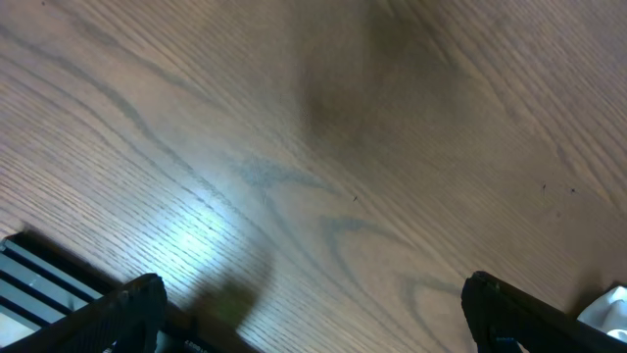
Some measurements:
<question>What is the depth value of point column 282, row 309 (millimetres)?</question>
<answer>Roughly 339 millimetres.</answer>
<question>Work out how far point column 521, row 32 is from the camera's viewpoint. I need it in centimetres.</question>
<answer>Its depth is about 34.7 centimetres.</answer>
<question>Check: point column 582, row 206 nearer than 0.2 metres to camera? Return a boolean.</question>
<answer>false</answer>
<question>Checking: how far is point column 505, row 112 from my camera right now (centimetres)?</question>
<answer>35.2 centimetres, roughly.</answer>
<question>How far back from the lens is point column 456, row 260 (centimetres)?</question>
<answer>Its depth is about 35.9 centimetres.</answer>
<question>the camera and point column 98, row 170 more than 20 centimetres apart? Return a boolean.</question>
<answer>true</answer>
